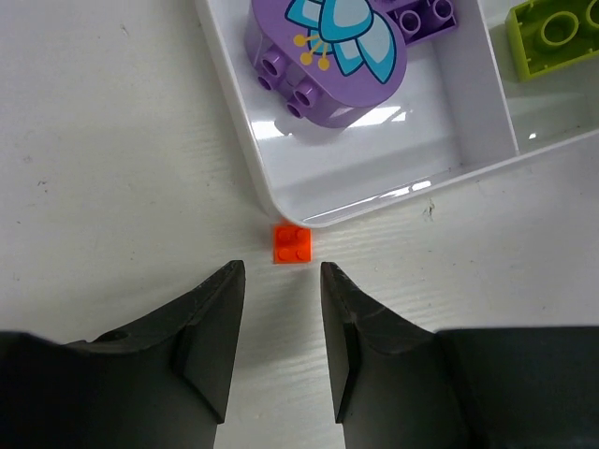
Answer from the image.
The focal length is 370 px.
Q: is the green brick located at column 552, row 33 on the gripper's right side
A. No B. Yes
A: B
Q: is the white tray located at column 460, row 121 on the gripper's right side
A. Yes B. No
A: A
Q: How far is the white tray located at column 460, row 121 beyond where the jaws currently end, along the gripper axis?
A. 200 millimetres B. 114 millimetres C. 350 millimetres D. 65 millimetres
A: D
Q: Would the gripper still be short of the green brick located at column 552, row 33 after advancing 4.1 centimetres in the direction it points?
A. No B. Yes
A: B
